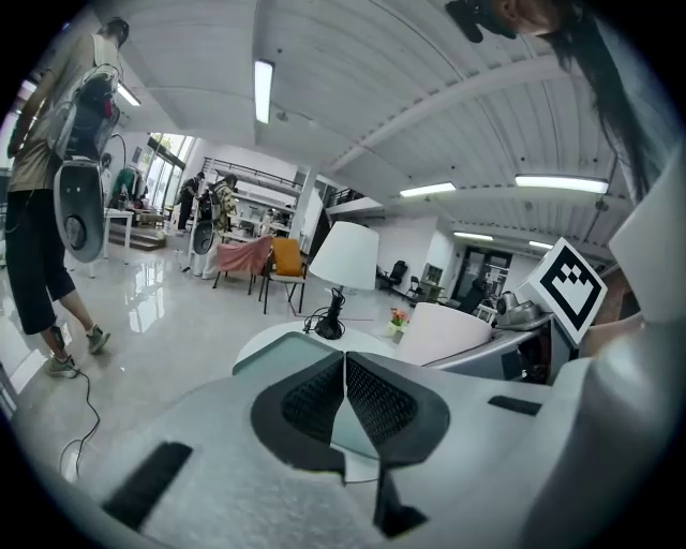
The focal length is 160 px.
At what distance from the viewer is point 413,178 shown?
10.038 feet

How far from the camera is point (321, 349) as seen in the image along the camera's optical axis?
1.397 feet

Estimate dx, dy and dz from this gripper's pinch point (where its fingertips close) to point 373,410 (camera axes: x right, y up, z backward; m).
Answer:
(0.009, -0.022, 0.036)

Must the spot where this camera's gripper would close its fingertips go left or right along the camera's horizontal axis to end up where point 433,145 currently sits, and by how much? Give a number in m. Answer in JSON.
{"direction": "right", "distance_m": 1.339}

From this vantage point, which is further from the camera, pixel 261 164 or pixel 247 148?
pixel 261 164

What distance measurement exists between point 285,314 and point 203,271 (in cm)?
144.7

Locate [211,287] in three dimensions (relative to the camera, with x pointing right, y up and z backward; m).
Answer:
(-1.727, -0.188, -1.785)

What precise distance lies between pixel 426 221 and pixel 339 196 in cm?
296.5

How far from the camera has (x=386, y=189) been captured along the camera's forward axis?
13.060 ft

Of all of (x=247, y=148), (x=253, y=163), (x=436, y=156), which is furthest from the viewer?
(x=253, y=163)

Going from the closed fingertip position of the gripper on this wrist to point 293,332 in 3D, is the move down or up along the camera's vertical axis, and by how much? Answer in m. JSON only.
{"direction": "down", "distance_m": 0.119}

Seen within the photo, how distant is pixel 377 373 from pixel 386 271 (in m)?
5.508

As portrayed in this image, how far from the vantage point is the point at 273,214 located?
10.449 ft

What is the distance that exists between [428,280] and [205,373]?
5280mm

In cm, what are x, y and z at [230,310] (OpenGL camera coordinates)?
(-119.5, -39.2, -150.5)

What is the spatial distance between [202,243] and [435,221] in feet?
17.749

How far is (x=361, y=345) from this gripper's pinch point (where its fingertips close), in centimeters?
44.5

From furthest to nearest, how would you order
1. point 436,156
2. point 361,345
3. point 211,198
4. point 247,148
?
point 247,148 > point 436,156 > point 211,198 > point 361,345

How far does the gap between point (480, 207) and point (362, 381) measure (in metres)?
4.564

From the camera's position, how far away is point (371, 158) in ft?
9.053

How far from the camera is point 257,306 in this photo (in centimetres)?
178.8

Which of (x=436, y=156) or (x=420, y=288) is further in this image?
(x=420, y=288)

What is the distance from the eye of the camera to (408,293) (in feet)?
15.530

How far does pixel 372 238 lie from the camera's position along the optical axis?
45.0 centimetres

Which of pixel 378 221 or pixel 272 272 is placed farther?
pixel 378 221

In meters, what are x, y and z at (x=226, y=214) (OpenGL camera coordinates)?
(-1.611, 0.810, -1.890)

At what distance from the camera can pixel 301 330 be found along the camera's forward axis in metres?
0.484
